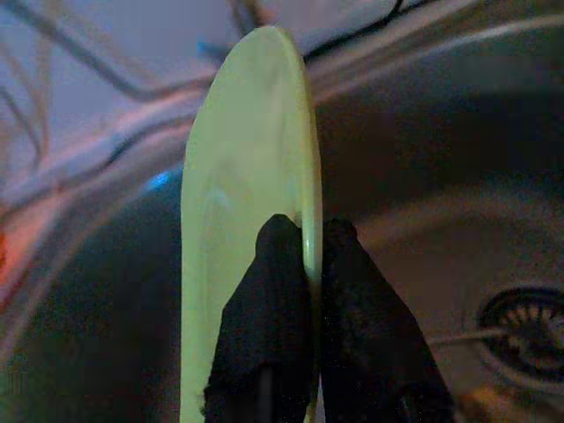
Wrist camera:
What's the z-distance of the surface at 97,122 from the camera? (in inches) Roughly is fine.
16 in
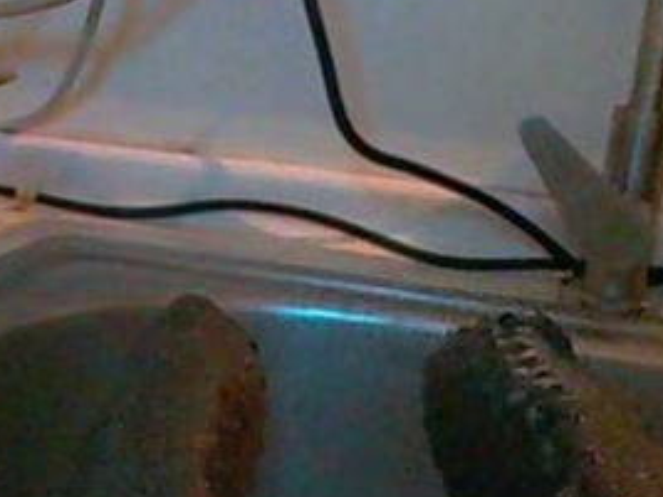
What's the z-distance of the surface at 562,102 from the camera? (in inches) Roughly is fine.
19 in
